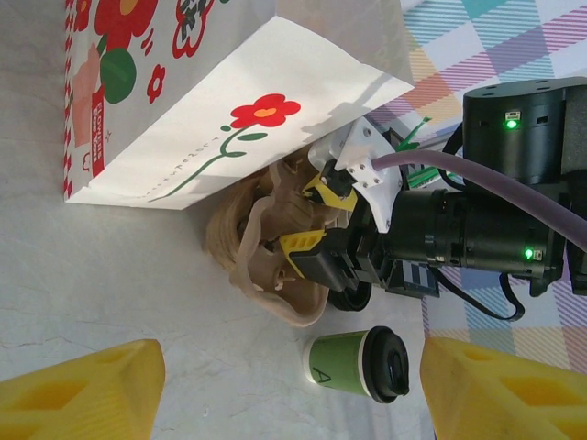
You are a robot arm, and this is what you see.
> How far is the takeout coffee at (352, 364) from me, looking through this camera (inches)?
Looks like 16.7 inches.
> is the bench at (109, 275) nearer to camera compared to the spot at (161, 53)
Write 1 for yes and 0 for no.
0
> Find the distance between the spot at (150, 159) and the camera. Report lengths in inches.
It's 9.6 inches away.
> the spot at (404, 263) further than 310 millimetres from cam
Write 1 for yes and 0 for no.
1
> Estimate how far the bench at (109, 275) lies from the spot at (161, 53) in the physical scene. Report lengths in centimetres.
About 20.7 centimetres apart.
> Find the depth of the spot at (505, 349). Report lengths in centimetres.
I'd estimate 76.1 centimetres.
